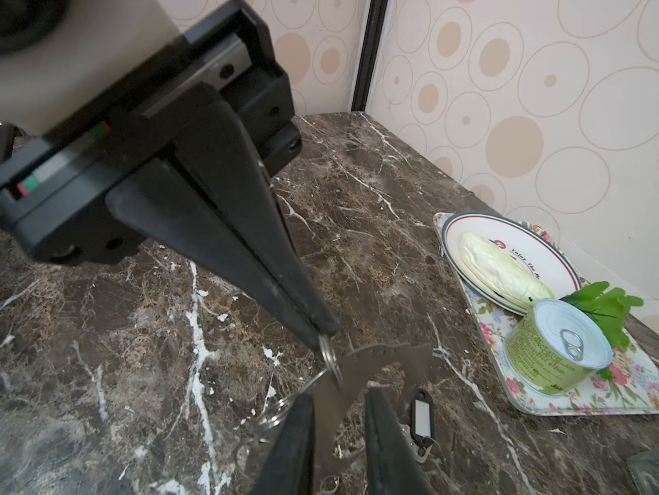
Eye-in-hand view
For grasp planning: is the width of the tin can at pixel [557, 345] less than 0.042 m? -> no
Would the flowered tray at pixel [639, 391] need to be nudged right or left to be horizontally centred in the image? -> left
